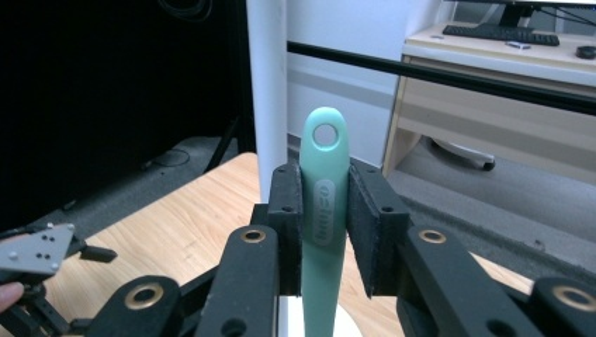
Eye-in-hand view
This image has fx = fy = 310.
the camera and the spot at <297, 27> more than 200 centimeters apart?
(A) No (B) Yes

A

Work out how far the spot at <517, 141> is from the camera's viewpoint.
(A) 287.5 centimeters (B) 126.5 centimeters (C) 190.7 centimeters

B

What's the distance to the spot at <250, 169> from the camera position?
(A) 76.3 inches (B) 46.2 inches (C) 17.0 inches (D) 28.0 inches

D

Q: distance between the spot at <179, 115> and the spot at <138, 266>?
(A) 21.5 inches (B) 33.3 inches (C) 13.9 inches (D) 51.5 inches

D

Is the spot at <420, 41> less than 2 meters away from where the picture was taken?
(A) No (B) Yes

B

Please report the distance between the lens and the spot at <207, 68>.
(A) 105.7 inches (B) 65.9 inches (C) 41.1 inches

B

